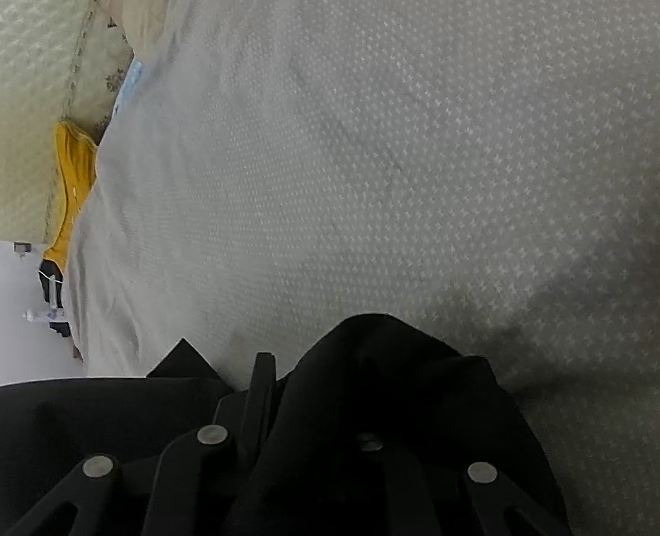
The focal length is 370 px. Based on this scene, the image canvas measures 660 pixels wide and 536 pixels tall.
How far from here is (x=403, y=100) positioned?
14.5 centimetres

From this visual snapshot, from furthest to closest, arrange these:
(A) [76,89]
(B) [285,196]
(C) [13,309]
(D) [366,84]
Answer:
(C) [13,309] → (A) [76,89] → (B) [285,196] → (D) [366,84]

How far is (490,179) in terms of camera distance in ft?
0.39

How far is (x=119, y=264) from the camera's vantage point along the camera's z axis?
20.73 inches

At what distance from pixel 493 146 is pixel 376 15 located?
0.310 ft

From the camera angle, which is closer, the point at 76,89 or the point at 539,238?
the point at 539,238

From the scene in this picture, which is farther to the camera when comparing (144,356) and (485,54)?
(144,356)

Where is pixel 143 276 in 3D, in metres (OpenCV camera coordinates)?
(-0.239, 0.011, 0.437)

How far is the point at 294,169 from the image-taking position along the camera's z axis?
0.21m

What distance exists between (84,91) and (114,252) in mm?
634

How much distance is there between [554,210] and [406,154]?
68 mm

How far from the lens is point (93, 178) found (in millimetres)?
833

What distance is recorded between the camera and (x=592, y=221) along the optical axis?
8.8 centimetres

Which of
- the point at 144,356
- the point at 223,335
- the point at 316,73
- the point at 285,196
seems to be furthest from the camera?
the point at 144,356

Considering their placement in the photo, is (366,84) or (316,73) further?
(316,73)

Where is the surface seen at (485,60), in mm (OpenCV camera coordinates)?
(60, -77, 114)

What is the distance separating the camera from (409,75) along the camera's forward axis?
0.14m

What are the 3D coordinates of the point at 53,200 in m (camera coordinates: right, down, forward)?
(-0.970, -0.245, 1.034)

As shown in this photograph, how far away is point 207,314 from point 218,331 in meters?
0.02

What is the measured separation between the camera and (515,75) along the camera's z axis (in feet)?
0.35

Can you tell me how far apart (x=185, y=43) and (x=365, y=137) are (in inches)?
12.60

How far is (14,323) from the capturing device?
1.31 m

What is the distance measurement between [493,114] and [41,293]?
2.06m
